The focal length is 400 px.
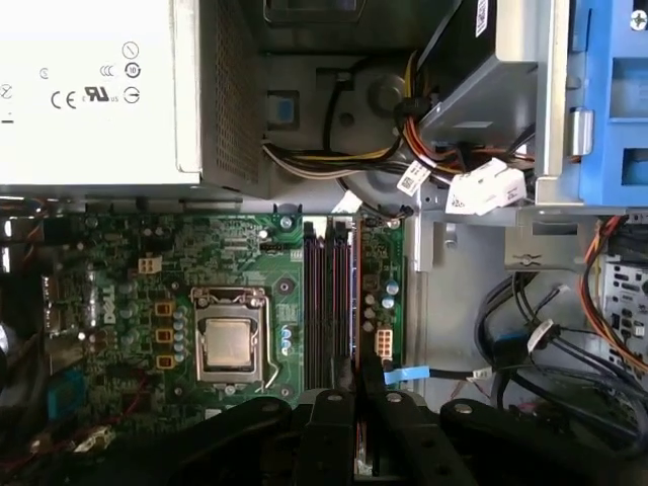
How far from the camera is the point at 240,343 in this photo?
0.894ft

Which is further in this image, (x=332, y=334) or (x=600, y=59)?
(x=332, y=334)

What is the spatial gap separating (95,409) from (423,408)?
0.265m

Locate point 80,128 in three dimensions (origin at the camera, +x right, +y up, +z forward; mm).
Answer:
(-77, 38, 125)

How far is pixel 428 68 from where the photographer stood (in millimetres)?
208

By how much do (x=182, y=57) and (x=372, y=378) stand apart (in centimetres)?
12.1

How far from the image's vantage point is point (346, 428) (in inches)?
3.67

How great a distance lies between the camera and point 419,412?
10.7 cm

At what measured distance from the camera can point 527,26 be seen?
0.395 ft

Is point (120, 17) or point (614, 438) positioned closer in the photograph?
point (120, 17)

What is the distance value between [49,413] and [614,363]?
35.7cm

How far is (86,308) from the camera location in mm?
276

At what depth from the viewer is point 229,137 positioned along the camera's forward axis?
16.4 cm

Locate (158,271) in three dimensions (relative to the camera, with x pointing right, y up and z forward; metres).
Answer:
(-0.114, -0.017, 0.273)

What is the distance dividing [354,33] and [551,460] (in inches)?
9.06

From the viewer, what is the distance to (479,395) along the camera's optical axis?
29.6cm

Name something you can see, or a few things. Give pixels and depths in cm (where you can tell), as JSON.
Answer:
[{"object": "blue-tipped cable", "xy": [406, 376]}, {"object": "memory stick", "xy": [356, 293]}, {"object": "processor socket", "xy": [229, 344], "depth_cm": 27.2}]

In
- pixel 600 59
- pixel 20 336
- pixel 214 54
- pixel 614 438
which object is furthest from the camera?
pixel 614 438
